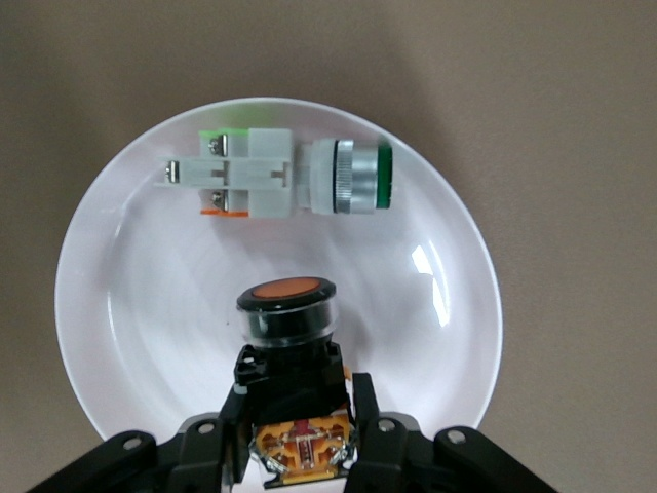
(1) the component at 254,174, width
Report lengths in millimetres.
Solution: approx. 29 mm
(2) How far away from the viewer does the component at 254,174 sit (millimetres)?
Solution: approx. 133 mm
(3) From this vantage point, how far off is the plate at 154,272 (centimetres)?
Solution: approx. 17.8 cm
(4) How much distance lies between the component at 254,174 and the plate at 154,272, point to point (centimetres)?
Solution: approx. 7.9 cm
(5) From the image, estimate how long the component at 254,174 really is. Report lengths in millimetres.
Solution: approx. 78 mm
